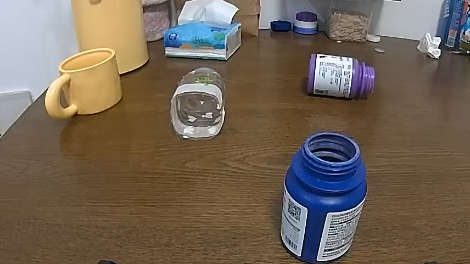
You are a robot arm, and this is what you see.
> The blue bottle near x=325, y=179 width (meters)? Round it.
0.06 meters
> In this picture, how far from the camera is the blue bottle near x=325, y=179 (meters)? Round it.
0.23 meters
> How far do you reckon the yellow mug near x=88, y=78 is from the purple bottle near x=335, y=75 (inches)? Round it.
14 inches
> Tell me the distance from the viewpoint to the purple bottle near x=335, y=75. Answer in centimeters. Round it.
47 centimeters
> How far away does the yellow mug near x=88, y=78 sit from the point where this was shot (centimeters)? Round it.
43 centimeters
